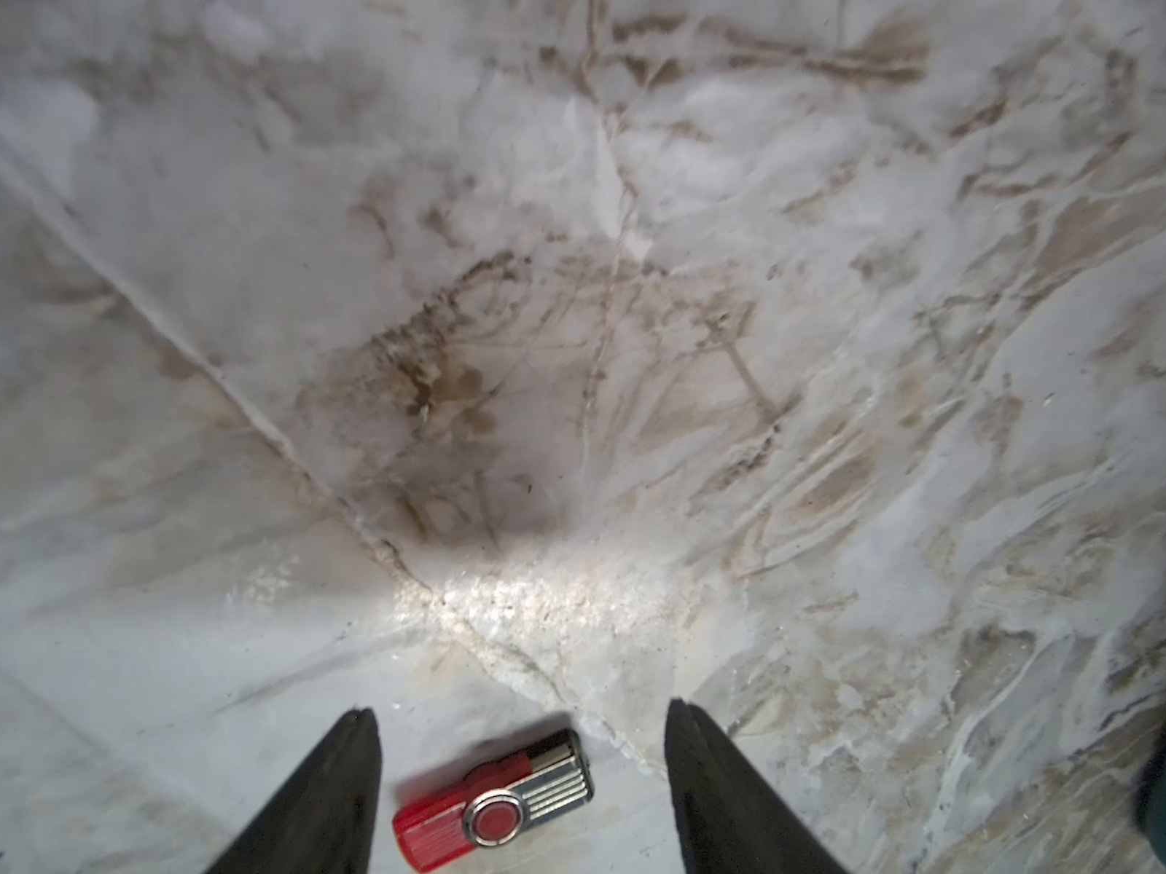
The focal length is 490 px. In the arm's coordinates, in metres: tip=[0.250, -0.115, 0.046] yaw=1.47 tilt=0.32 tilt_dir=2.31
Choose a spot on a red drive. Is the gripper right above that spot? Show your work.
Red drive: at (496, 795)
Going straight down, the gripper lands at: (496, 623)
Offset right in the picture: about -0.003 m
Offset up in the picture: about -0.042 m
Picture right, in the arm's axes = (cos(yaw), sin(yaw)) = (cos(1.47), sin(1.47)) = (0.101, 0.995)
Picture up, in the arm's axes = (-sin(yaw), cos(yaw)) = (-0.995, 0.101)
Move = offset right * picture right + offset up * picture up = -0.003 * (0.101, 0.995) + (-0.042) * (-0.995, 0.101) = (0.041, -0.007) m
Goal = tip + move = (0.250, -0.115) + (0.041, -0.007) = (0.291, -0.122) m
Length of the move = sqrt(0.041^2 + (-0.007)^2) = 0.042 m
Lined up (within 0.02 m)? 0.042 >= 0.02, so no
